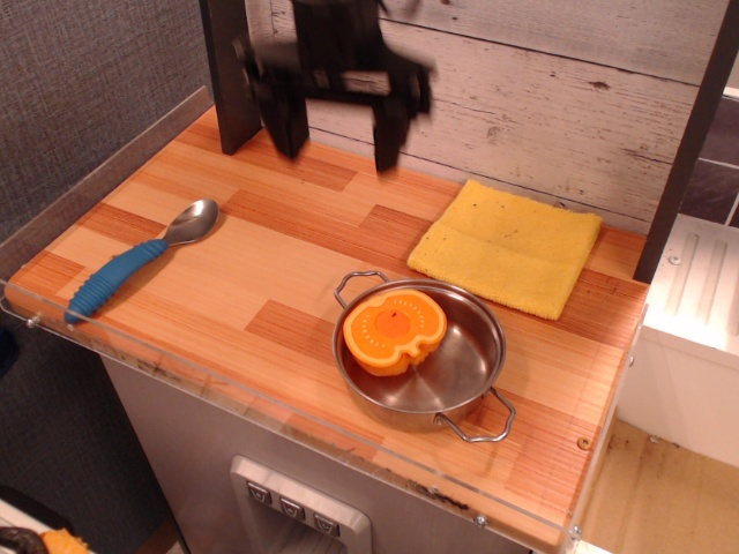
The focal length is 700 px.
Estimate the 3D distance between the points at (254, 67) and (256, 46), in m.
0.011
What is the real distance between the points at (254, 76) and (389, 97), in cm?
7.5
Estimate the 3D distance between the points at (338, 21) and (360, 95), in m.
0.048
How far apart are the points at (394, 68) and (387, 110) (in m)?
0.020
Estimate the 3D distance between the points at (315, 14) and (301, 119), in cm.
8.5
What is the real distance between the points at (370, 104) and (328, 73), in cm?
2.8
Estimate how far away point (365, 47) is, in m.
0.352
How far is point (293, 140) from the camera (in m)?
0.392
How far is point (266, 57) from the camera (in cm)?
35.4
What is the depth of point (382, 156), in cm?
37.3
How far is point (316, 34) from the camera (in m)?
0.328
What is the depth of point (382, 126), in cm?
35.6
